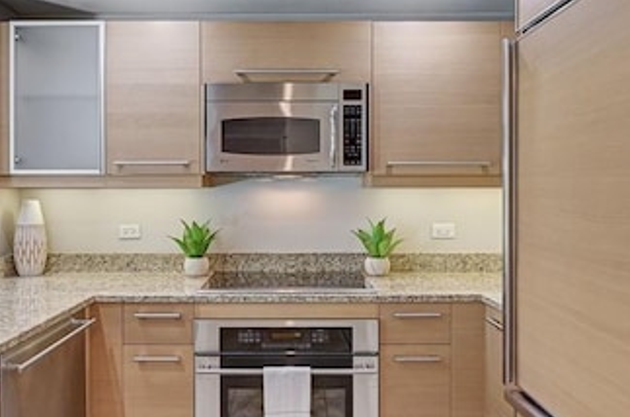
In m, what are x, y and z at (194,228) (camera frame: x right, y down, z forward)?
(-0.60, 0.10, 2.88)

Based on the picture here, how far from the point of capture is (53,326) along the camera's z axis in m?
2.04

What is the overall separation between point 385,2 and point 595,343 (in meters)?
2.05

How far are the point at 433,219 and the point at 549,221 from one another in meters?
1.61

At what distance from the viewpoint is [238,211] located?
10.1 ft

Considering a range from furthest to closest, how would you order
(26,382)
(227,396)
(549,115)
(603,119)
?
(227,396)
(26,382)
(549,115)
(603,119)

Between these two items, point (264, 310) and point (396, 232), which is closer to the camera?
point (264, 310)

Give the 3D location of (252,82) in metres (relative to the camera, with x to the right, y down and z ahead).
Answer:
(-0.30, -0.59, 2.74)

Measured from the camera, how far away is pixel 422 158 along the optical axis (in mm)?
2783

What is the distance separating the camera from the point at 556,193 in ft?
4.78

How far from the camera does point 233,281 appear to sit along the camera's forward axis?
9.25 ft

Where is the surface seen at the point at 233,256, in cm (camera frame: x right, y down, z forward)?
(-43, 25, 306)

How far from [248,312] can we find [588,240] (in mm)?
1467

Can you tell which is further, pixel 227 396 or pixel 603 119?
pixel 227 396

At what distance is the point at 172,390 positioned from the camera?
2435mm

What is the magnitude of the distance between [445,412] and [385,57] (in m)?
1.58

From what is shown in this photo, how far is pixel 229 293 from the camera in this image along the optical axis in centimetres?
244

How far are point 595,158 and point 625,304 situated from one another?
0.30m

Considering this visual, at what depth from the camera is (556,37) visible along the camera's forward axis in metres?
1.44

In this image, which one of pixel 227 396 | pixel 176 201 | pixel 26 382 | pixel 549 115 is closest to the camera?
pixel 549 115

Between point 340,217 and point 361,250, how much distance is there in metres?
0.21

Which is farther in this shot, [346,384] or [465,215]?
[465,215]

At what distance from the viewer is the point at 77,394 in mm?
2269
